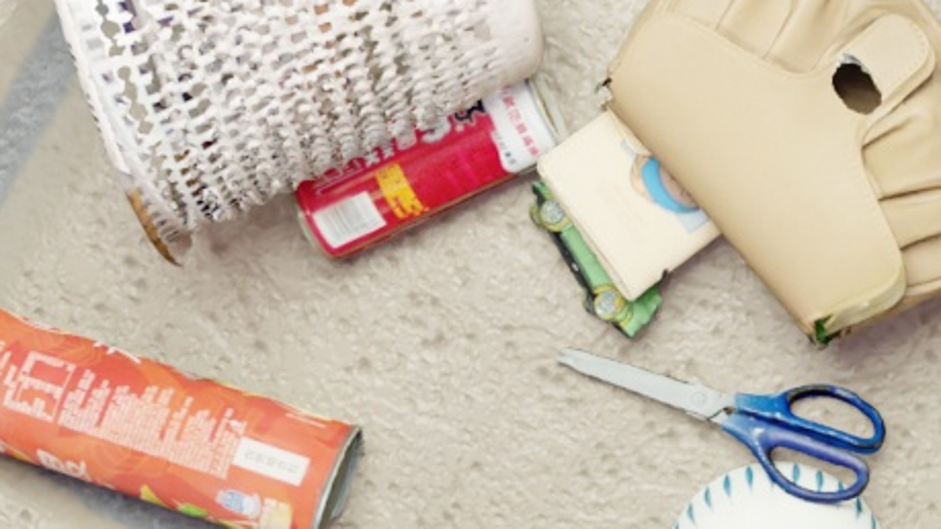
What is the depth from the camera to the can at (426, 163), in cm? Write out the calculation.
Edges: (304, 228), (548, 115)
Physical span across the line of sight ≈ 13.3 cm
Span in the image = √((548 − 304)² + (228 − 115)²) = 269 px
Focal length ≈ 1880 px
Depth = focal length × physical span / span in the image = 1880 × 13.3 / 269 = 93.0 cm
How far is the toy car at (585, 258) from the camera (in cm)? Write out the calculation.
Edges: (529, 208), (651, 322)
Physical span across the line of sight ≈ 8.3 cm
Span in the image = √((651 − 529)² + (322 − 208)²) = 167 px
Depth = focal length × physical span / span in the image = 1880 × 8.3 / 167 = 93.4 cm
